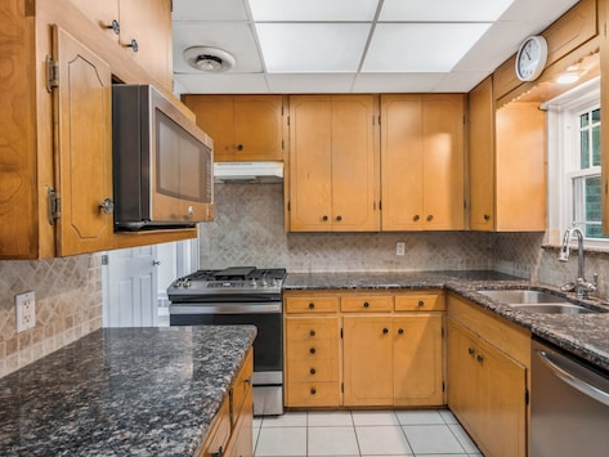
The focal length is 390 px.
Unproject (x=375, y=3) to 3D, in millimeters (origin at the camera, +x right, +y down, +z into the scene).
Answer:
(334, -1060, 1787)

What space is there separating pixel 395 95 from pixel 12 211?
273 cm

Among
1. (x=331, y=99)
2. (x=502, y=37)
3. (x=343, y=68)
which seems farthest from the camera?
(x=331, y=99)

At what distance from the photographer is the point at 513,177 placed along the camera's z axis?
8.35 ft

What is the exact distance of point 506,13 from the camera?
1.82 meters

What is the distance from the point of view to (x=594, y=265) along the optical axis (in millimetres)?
2046

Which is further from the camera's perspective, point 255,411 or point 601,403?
point 255,411

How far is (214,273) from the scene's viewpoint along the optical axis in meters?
2.96

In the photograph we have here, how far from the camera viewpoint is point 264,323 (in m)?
2.62

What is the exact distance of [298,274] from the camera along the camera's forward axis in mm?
3164

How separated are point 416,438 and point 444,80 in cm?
237

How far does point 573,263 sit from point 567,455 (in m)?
1.20

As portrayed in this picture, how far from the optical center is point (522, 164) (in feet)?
8.33

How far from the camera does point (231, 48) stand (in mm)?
2187

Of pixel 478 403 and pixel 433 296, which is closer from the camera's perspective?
pixel 478 403

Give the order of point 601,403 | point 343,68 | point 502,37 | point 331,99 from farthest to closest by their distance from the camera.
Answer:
point 331,99, point 343,68, point 502,37, point 601,403

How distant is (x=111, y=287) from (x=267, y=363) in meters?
1.19

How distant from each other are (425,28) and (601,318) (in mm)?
1612

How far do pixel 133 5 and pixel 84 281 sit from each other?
1.03 metres

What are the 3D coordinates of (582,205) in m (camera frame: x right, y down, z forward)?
(1.73, -0.15, 2.35)

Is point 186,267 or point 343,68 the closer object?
point 343,68

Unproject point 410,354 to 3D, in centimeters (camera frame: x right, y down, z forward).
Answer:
(74, 88, 268)

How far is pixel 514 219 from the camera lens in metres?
2.55
